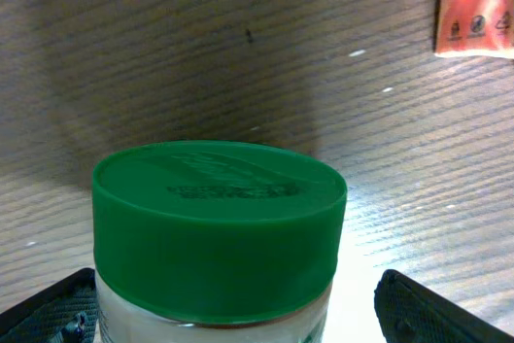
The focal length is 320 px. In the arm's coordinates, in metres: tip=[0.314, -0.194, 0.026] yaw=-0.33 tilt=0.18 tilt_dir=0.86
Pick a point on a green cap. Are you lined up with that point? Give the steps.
Green cap: pixel (240, 263)
Spot straight below the gripper: (227, 233)
Error right in the image ≈ 0.001 m
Error up in the image ≈ 0.022 m (measured parallel to the ground, though from here the point appears below the landing spot)
Image right, in the arm's axes = (cos(yaw), sin(yaw)) = (cos(-0.33), sin(-0.33)) = (0.946, -0.324)
Image up, in the arm's axes = (-sin(yaw), cos(yaw)) = (0.324, 0.946)
Move = error right × image right + error up × image up = 0.001 × (0.946, -0.324) + 0.022 × (0.324, 0.946) = (0.008, 0.020) m
New position = tip + move = (0.314, -0.194) + (0.008, 0.020) = (0.322, -0.174) m
Length of the move = √(0.008² + 0.020²) = 0.022 m
Lined up (within 0.02 m)? 0.022 ≥ 0.02, so no
